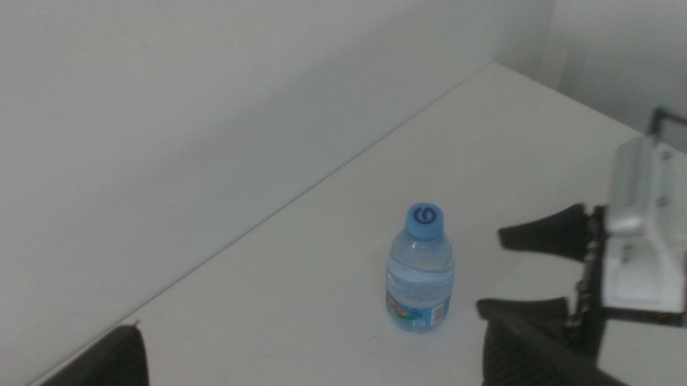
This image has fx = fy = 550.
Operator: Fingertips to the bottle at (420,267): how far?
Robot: My estimate: 39.7 centimeters.
